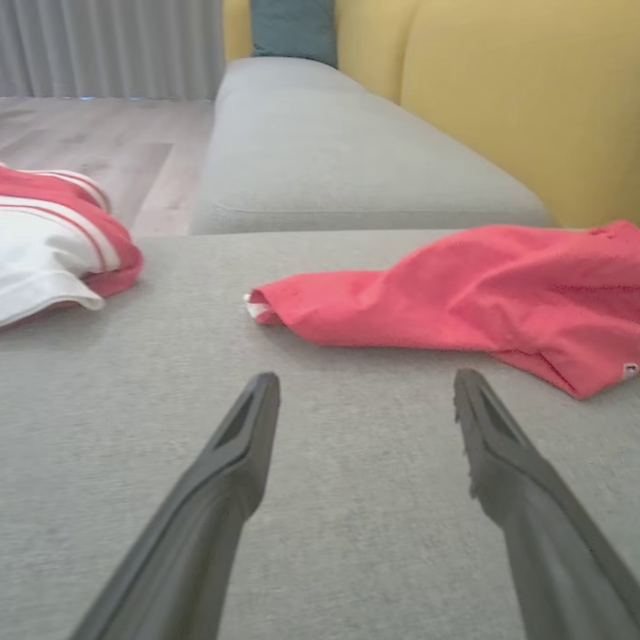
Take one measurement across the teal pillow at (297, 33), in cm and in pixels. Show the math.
Physical size: about 43.2 cm
Edges: (252, 33), (334, 33)
Apparent size = 334 - 252 = 82 px
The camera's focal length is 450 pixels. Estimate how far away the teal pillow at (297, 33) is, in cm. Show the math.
Depth = focal length * physical size / apparent size = 450 * 43.2 / 82 = 237.1 cm
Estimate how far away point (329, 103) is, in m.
1.143
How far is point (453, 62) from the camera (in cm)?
111.7
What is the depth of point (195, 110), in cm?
283.4
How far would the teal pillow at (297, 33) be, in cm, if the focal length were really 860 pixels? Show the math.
Depth = focal length * physical size / apparent size = 860 * 43.2 / 82 = 453.1 cm
